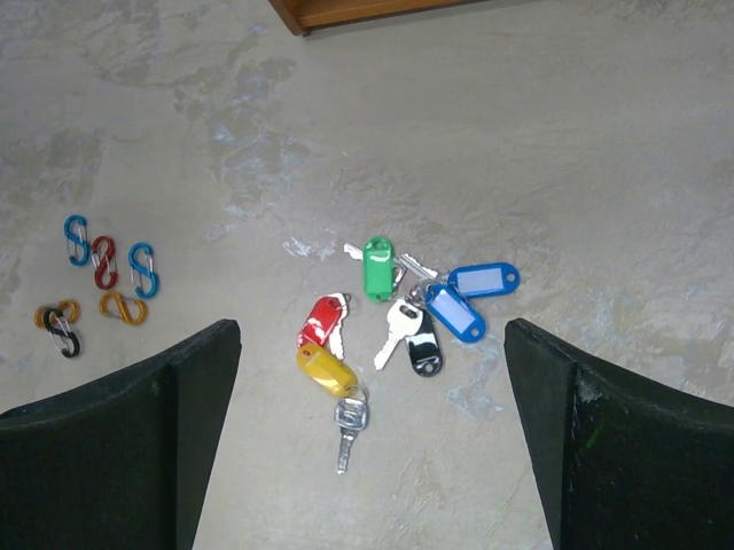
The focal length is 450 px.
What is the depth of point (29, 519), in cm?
6.3
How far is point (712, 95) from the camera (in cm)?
28.9
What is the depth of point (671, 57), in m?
0.299
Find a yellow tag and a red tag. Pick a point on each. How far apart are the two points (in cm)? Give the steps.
Yellow tag: pixel (314, 360), depth ~ 32.9 cm
Red tag: pixel (325, 315), depth ~ 33.9 cm
Offset across the image ~ 3.2 cm
Depth offset = 33.9 - 32.9 = 1.0 cm
Straight-line distance = sqrt(offset across the image**2 + depth offset**2) = sqrt(3.2**2 + 1.0**2) = 3.4 cm
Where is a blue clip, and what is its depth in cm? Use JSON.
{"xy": [139, 269], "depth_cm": 39.6}
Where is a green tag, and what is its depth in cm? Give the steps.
Pixel: (379, 249)
Opposite edges: (377, 237), (377, 300)
Size in pixels = 300 - 237 = 63 px
True size ~ 4.7 cm
Distance = focal length * true size / size in pixels = 450 * 4.7 / 63 = 33.6 cm
